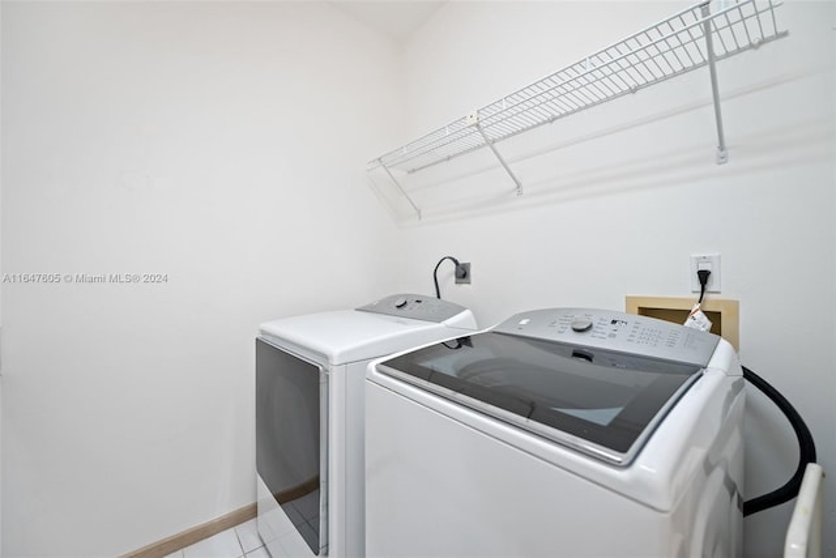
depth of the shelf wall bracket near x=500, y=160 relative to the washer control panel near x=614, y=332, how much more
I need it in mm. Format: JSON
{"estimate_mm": 452}
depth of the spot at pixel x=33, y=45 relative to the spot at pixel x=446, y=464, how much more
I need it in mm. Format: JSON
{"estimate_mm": 455}
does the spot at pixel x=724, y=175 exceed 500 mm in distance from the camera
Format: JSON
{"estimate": true}
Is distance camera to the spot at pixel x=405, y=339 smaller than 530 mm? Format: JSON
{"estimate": false}
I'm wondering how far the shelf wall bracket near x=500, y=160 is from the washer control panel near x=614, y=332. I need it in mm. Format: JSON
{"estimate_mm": 727}
